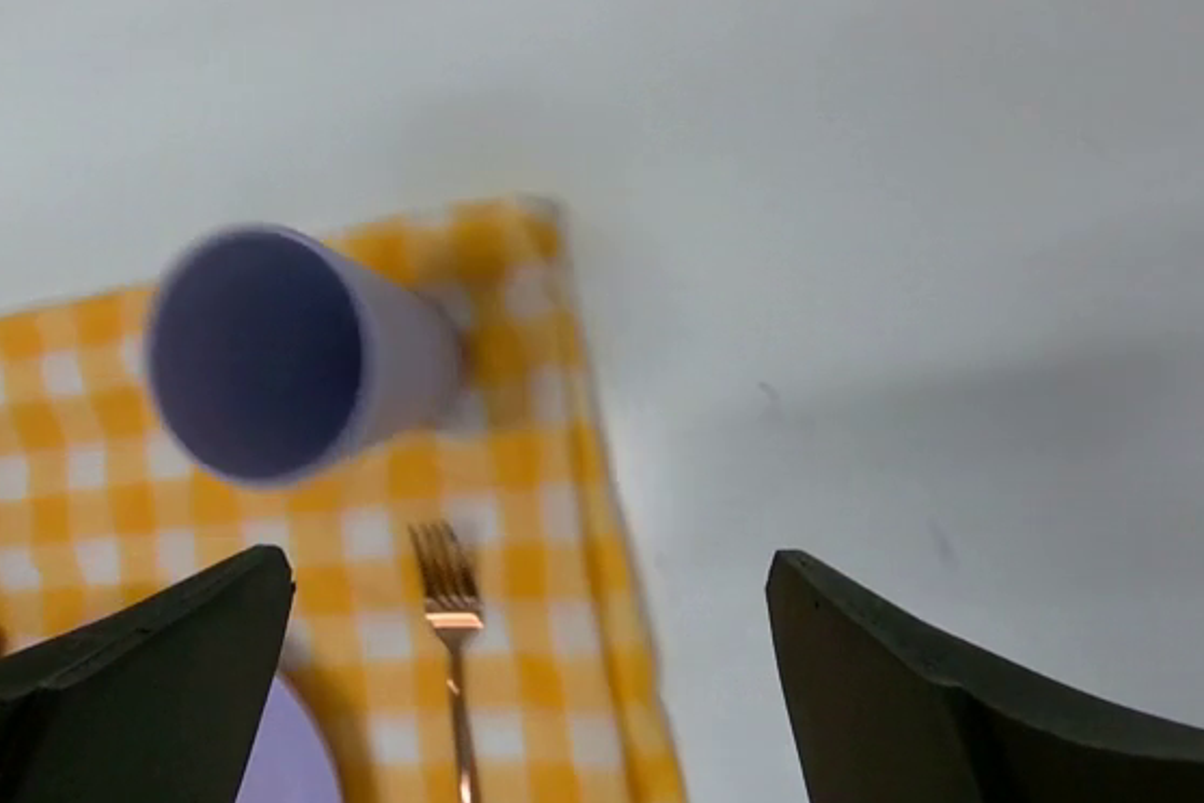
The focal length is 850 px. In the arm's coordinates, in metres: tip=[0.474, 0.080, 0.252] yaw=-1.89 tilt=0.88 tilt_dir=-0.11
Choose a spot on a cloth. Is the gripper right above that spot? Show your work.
Cloth: pixel (24, 491)
Going straight down, the gripper lands at: (680, 490)
Offset right in the image ≈ -0.347 m
Offset up in the image ≈ -0.004 m
Image right, in the arm's axes = (cos(yaw), sin(yaw)) = (cos(-1.89), sin(-1.89)) = (-0.314, -0.949)
Image up, in the arm's axes = (-sin(yaw), cos(yaw)) = (0.949, -0.314)
Move = offset right · image right + offset up · image up = -0.347 · (-0.314, -0.949) + (-0.004) · (0.949, -0.314) = (0.105, 0.331) m
Target = tip + move = (0.474, 0.080) + (0.105, 0.331) = (0.579, 0.411) m
Length of the move = √(0.105² + 0.331²) = 0.347 m
Lined up (within 0.02 m)? 0.347 ≥ 0.02, so no
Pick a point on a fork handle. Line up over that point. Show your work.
Fork handle: pixel (469, 797)
Going straight down, the gripper lands at: (680, 490)
Offset right in the image ≈ -0.098 m
Offset up in the image ≈ -0.146 m
Image right, in the arm's axes = (cos(yaw), sin(yaw)) = (cos(-1.89), sin(-1.89)) = (-0.314, -0.949)
Image up, in the arm's axes = (-sin(yaw), cos(yaw)) = (0.949, -0.314)
Move = offset right · image right + offset up · image up = -0.098 · (-0.314, -0.949) + (-0.146) · (0.949, -0.314) = (-0.108, 0.139) m
Target = tip + move = (0.474, 0.080) + (-0.108, 0.139) = (0.366, 0.219) m
Length of the move = √((-0.108)² + 0.139²) = 0.176 m
Lined up to begin with (within 0.02 m)? 0.176 ≥ 0.02, so no
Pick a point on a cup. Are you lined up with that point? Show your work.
Cup: pixel (292, 357)
Going straight down, the gripper lands at: (680, 490)
Offset right in the image ≈ -0.149 m
Offset up in the image ≈ 0.057 m
Image right, in the arm's axes = (cos(yaw), sin(yaw)) = (cos(-1.89), sin(-1.89)) = (-0.314, -0.949)
Image up, in the arm's axes = (-sin(yaw), cos(yaw)) = (0.949, -0.314)
Move = offset right · image right + offset up · image up = -0.149 · (-0.314, -0.949) + 0.057 · (0.949, -0.314) = (0.101, 0.124) m
Target = tip + move = (0.474, 0.080) + (0.101, 0.124) = (0.575, 0.204) m
Length of the move = √(0.101² + 0.124²) = 0.160 m
Lined up (within 0.02 m)? 0.160 ≥ 0.02, so no
